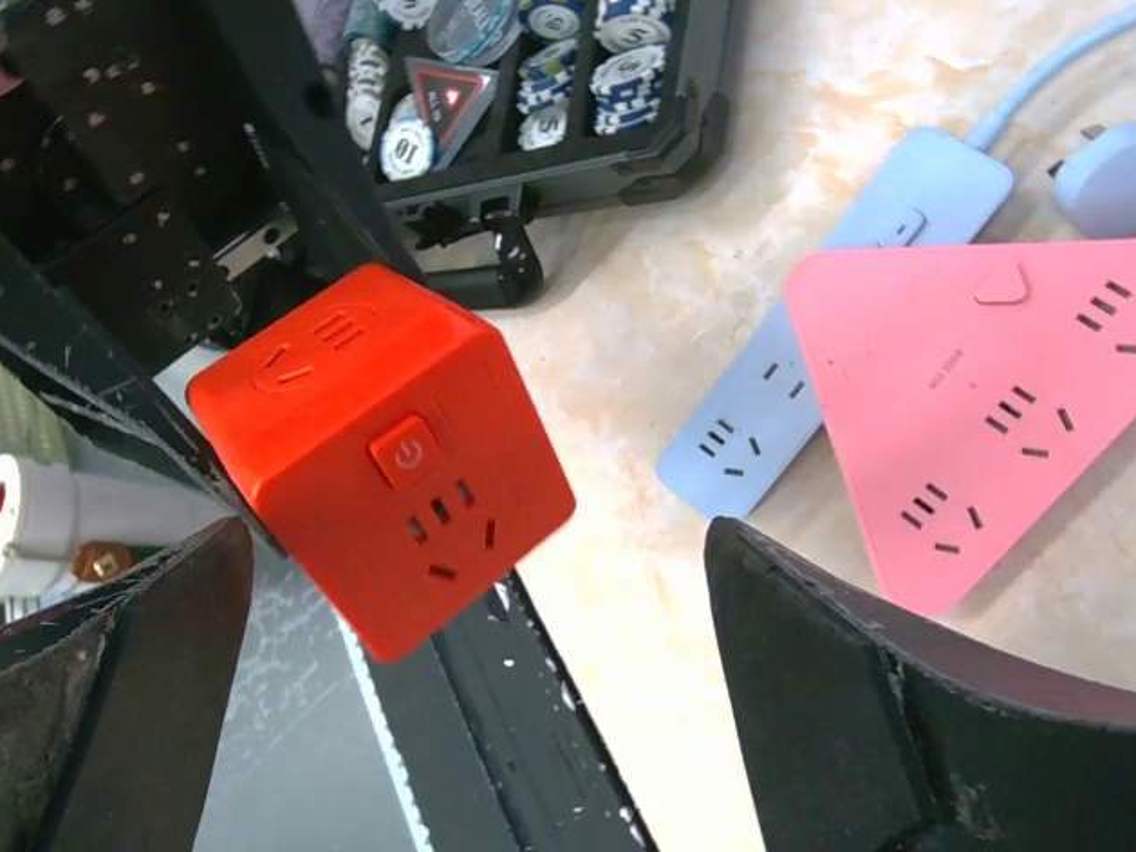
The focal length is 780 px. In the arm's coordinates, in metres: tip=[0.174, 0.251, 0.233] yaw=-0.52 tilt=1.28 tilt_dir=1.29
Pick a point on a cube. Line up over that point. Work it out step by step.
Cube: pixel (387, 455)
Spot straight below the gripper: (829, 613)
Gap right in the picture ≈ -0.011 m
Gap up in the picture ≈ 0.013 m
Picture right, in the arm's axes = (cos(yaw), sin(yaw)) = (cos(-0.52), sin(-0.52)) = (0.868, -0.497)
Picture up, in the arm's axes = (-sin(yaw), cos(yaw)) = (0.497, 0.868)
Move = gap right * picture right + gap up * picture up = -0.011 * (0.868, -0.497) + 0.013 * (0.497, 0.868) = (-0.003, 0.017) m
Target = tip + move = (0.174, 0.251) + (-0.003, 0.017) = (0.171, 0.268) m
Length of the move = sqrt((-0.003)^2 + 0.017^2) = 0.017 m
Lined up before moving (within 0.02 m)? 0.017 < 0.02, so yes
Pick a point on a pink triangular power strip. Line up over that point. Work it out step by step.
Pink triangular power strip: pixel (1019, 401)
Spot straight below the gripper: (829, 613)
Gap right in the picture ≈ 0.082 m
Gap up in the picture ≈ 0.061 m
Picture right, in the arm's axes = (cos(yaw), sin(yaw)) = (cos(-0.52), sin(-0.52)) = (0.868, -0.497)
Picture up, in the arm's axes = (-sin(yaw), cos(yaw)) = (0.497, 0.868)
Move = gap right * picture right + gap up * picture up = 0.082 * (0.868, -0.497) + 0.061 * (0.497, 0.868) = (0.101, 0.012) m
Target = tip + move = (0.174, 0.251) + (0.101, 0.012) = (0.275, 0.263) m
Length of the move = sqrt(0.101^2 + 0.012^2) = 0.102 m
Lined up before moving (within 0.02 m)? 0.102 >= 0.02, so no
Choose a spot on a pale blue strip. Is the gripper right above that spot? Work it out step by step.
Pale blue strip: pixel (781, 379)
Spot straight below the gripper: (829, 613)
Gap right in the picture ≈ 0.003 m
Gap up in the picture ≈ 0.090 m
Picture right, in the arm's axes = (cos(yaw), sin(yaw)) = (cos(-0.52), sin(-0.52)) = (0.868, -0.497)
Picture up, in the arm's axes = (-sin(yaw), cos(yaw)) = (0.497, 0.868)
Move = gap right * picture right + gap up * picture up = 0.003 * (0.868, -0.497) + 0.090 * (0.497, 0.868) = (0.047, 0.077) m
Target = tip + move = (0.174, 0.251) + (0.047, 0.077) = (0.221, 0.328) m
Length of the move = sqrt(0.047^2 + 0.077^2) = 0.090 m
Lined up (within 0.02 m)? 0.090 >= 0.02, so no
